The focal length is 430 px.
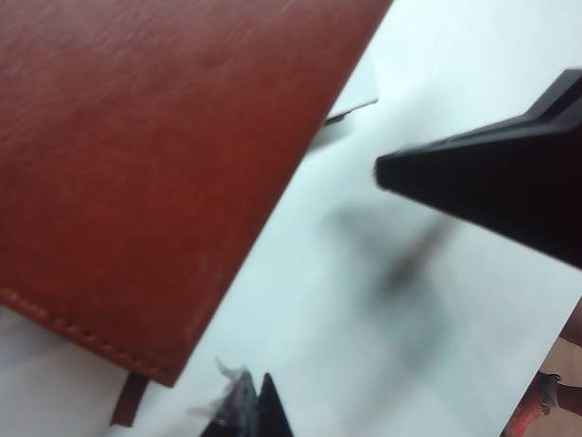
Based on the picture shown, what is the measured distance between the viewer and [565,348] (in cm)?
182.2

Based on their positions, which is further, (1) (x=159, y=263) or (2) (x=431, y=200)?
(2) (x=431, y=200)

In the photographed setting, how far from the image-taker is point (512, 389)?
27.8 centimetres

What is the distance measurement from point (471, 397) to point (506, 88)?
0.204 m

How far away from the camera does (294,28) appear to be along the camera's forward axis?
0.125 m

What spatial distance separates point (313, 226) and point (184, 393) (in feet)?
0.270

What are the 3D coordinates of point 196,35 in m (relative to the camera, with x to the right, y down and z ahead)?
(-0.023, -0.046, 0.107)

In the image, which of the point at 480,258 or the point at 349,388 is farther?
the point at 480,258

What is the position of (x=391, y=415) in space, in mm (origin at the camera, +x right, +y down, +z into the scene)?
(49, 96, 210)

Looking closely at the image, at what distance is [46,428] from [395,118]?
0.639 feet

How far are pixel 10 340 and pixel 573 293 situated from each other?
14.78 inches

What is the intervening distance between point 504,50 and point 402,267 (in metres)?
0.183

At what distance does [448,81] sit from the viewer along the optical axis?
0.833 ft

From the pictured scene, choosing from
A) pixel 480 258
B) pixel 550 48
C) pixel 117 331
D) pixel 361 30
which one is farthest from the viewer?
pixel 550 48

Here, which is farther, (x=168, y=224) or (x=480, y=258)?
(x=480, y=258)

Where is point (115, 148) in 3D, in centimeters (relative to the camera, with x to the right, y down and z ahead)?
(-3.9, -1.6, 9.7)

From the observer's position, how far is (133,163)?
99 millimetres

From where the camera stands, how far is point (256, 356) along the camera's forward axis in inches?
6.58

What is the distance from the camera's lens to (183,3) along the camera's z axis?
105mm

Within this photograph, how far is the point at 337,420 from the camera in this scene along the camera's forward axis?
0.623ft

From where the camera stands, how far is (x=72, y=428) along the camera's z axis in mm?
128

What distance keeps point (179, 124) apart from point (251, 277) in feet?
0.256

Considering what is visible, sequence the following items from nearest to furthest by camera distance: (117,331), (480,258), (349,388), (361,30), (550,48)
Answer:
(117,331) → (361,30) → (349,388) → (480,258) → (550,48)
